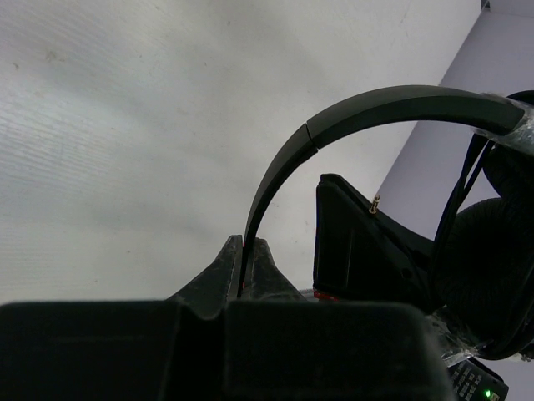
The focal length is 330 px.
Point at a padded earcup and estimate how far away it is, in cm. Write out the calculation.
Pixel: (482, 271)
Opposite edges: (464, 320), (510, 204)
Span in pixels = √((510 - 464)² + (320 - 204)²) = 125 px
Actual span ≈ 6.2 cm
Depth = focal length · actual span / span in pixels = 330 · 6.2 / 125 = 16.4 cm
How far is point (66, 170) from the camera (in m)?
0.24
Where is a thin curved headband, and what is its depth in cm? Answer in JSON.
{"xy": [497, 116], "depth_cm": 9.7}
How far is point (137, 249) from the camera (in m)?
0.32
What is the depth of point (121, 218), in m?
0.29
